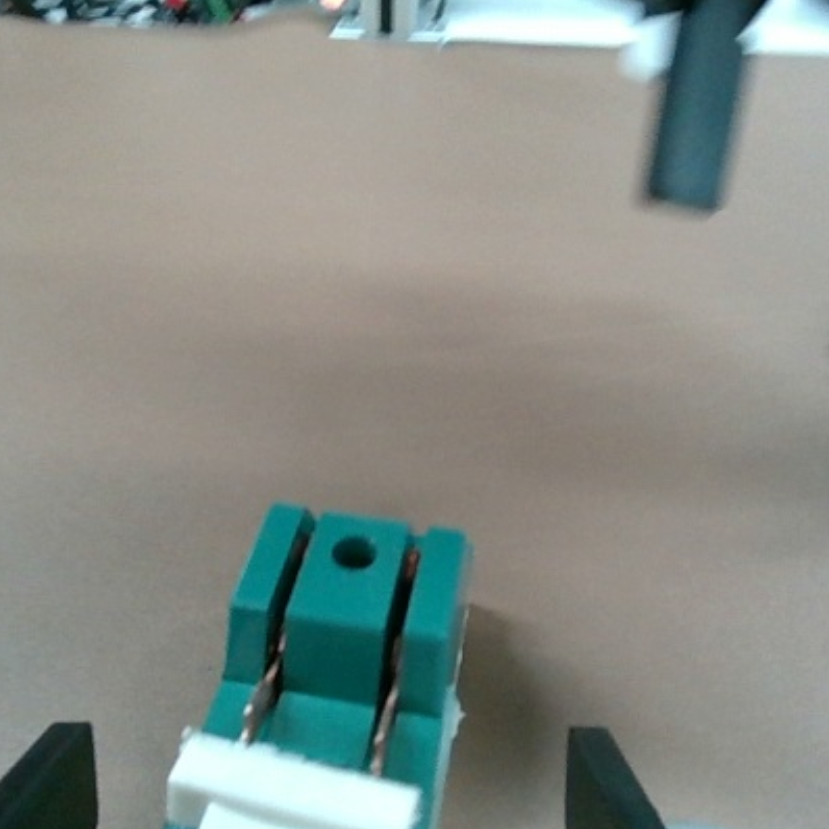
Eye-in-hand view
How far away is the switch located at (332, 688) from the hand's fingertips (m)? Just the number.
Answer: 0.028
